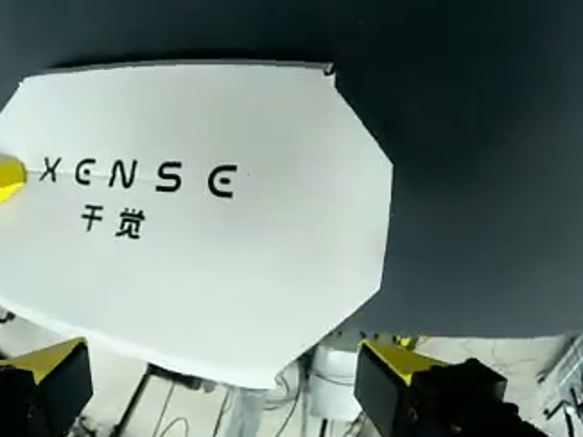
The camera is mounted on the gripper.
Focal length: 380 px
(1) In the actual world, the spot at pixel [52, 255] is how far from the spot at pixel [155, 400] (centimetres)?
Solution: 217.0 cm.
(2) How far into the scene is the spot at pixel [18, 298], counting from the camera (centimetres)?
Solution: 16.5 cm.
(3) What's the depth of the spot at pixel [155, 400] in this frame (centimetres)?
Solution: 194.5 cm.
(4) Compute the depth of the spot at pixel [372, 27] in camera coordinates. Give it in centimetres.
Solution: 18.8 cm.
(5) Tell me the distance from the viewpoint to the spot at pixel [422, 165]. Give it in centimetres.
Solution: 22.9 cm.
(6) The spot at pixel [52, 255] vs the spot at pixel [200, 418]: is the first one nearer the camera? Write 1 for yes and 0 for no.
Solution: 1
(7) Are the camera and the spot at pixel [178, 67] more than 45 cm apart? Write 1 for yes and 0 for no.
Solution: 0
